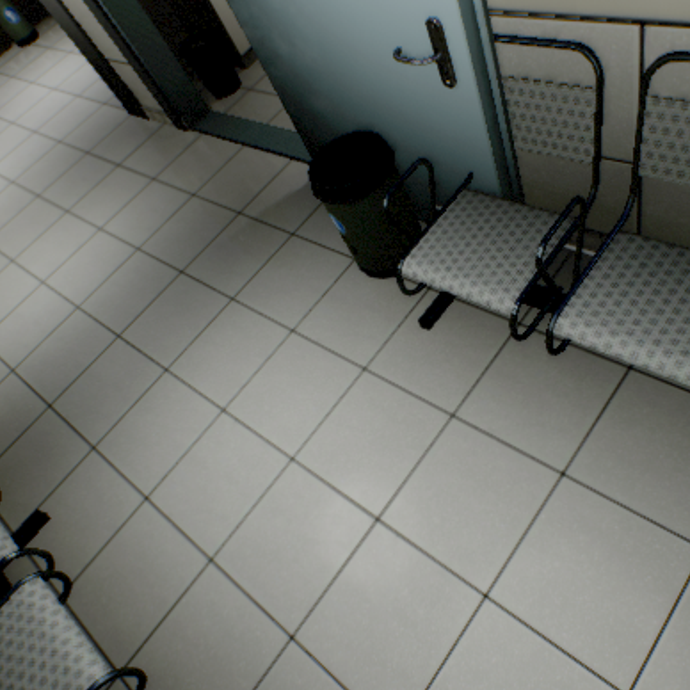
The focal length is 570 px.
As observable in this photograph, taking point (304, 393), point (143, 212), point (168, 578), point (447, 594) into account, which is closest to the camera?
point (447, 594)

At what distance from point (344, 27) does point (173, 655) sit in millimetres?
2408

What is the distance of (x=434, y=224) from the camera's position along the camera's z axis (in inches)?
87.3

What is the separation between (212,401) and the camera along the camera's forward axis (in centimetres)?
283

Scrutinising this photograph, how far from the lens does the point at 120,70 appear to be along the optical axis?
4.57m

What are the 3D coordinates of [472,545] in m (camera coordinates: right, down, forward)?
(0.45, 0.70, 1.90)

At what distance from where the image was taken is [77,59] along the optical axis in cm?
632

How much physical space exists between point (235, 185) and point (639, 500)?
307cm

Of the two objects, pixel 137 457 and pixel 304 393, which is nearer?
pixel 304 393

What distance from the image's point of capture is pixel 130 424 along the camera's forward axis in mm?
2960

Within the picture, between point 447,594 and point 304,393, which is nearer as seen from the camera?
point 447,594

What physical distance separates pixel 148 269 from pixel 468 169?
218 cm

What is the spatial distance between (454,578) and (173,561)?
118cm

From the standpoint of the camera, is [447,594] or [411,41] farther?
[411,41]

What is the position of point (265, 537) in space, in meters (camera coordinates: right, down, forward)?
(-0.30, 0.77, 2.27)

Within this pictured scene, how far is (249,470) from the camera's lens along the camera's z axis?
8.18 ft

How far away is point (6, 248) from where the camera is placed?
454 centimetres

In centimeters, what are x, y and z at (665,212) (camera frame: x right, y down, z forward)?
(120, -50, 201)

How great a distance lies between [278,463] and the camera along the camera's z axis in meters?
2.45

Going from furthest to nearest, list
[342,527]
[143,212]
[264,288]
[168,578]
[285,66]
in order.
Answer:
[143,212] > [264,288] > [285,66] > [168,578] > [342,527]

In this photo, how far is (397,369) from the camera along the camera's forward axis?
2482 mm

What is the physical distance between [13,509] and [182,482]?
94 centimetres

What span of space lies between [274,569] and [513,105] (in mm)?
1902
